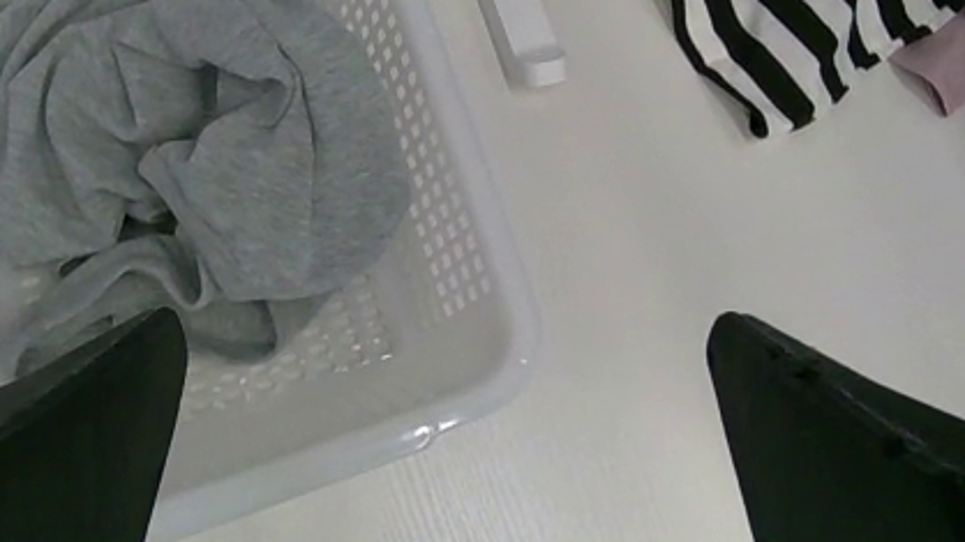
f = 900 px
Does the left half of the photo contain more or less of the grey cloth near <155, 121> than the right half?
more
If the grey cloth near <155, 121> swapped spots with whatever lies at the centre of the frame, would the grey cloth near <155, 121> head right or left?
right
